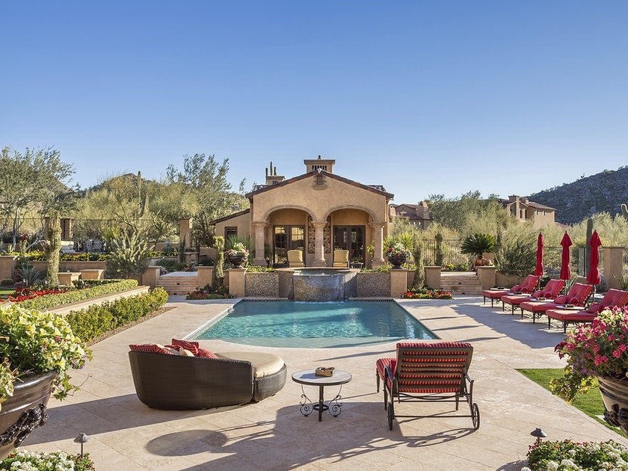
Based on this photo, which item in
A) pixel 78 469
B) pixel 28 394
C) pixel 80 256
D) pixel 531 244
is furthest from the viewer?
pixel 80 256

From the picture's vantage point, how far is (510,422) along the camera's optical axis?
5.76 meters

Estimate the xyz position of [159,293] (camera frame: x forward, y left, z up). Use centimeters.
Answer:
(1561, 502, -188)

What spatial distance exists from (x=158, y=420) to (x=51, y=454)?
8.25ft

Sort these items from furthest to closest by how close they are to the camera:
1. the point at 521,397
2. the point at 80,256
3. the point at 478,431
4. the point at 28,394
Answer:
1. the point at 80,256
2. the point at 521,397
3. the point at 478,431
4. the point at 28,394

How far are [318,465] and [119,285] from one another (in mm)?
11838

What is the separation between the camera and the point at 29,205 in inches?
1448

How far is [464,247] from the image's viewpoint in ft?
76.1

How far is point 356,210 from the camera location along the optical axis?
27.3 metres

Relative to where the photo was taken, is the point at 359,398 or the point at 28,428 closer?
the point at 28,428

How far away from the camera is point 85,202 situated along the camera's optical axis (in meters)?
38.5

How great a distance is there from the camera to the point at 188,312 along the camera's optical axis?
15396 millimetres

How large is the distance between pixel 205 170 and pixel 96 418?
41629 millimetres

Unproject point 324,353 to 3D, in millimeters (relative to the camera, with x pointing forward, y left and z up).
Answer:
(9607, -219, -2367)

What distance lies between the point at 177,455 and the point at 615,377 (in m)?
4.13

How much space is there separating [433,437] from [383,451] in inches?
28.0

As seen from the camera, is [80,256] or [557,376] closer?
[557,376]

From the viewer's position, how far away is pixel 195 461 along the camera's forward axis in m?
4.78

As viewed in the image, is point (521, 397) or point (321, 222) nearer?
point (521, 397)

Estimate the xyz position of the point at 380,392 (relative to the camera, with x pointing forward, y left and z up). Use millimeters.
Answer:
(7070, -981, -2321)

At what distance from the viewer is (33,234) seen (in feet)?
120

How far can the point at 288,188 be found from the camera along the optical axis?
2594cm

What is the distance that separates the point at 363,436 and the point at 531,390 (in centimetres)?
310
